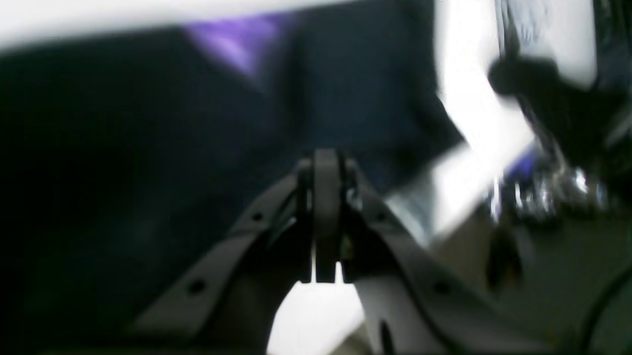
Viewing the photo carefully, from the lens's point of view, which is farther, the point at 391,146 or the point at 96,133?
the point at 391,146

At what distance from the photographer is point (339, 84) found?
240mm

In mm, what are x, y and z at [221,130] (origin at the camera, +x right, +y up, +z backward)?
(-56, 28, -185)

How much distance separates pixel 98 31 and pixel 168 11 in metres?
0.036

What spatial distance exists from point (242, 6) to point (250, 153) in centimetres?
9.1

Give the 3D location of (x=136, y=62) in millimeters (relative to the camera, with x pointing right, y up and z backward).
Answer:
(-91, 58, -157)

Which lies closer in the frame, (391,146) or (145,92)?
(145,92)

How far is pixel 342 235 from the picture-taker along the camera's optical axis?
3.85 inches

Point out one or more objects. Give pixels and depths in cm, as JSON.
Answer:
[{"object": "dark cloth", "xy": [122, 152], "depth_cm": 15.6}]

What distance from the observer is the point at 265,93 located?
20.2cm

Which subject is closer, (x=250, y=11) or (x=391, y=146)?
(x=250, y=11)

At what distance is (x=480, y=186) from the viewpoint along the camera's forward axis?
1.405 ft

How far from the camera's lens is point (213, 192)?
185 millimetres

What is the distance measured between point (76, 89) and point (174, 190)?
64mm

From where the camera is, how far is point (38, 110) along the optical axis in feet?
0.447

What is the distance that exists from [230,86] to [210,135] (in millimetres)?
32

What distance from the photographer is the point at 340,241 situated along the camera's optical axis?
98 mm

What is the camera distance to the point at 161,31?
0.535 feet
